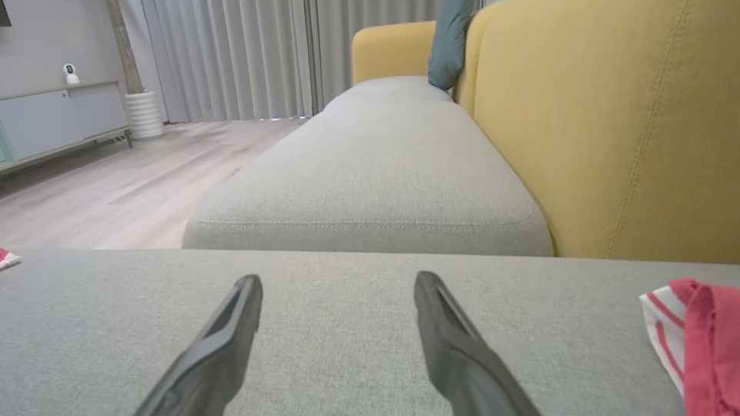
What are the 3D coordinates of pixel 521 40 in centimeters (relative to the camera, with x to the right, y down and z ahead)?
(30.8, -34.2, 85.2)

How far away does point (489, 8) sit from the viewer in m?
1.569

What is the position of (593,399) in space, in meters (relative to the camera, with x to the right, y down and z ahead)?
(0.111, 0.095, 0.186)

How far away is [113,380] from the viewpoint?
199 mm

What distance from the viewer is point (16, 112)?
1.903 m

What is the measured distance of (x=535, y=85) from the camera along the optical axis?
719 millimetres

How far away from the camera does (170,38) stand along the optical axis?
3555mm

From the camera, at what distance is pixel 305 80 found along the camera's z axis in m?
3.580

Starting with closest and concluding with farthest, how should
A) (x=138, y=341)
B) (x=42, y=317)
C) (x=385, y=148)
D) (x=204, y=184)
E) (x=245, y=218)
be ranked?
(x=138, y=341)
(x=42, y=317)
(x=245, y=218)
(x=385, y=148)
(x=204, y=184)

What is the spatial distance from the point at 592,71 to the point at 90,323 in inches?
23.00

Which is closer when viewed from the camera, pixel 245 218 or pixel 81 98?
pixel 245 218

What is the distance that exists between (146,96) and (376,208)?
3230mm

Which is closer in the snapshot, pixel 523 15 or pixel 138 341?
pixel 138 341

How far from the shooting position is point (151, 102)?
308.9cm

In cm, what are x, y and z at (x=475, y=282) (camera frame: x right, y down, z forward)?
(8.3, 5.9, 30.4)

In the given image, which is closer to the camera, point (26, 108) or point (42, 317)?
point (42, 317)

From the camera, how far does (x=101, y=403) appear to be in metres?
0.183

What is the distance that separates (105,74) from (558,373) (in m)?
3.755

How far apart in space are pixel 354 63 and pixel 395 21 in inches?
34.50

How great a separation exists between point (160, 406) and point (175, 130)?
152.11 inches

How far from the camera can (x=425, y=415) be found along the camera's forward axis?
0.580ft

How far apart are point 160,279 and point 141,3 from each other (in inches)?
162.65

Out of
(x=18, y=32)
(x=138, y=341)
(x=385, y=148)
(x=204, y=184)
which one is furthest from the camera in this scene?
(x=18, y=32)
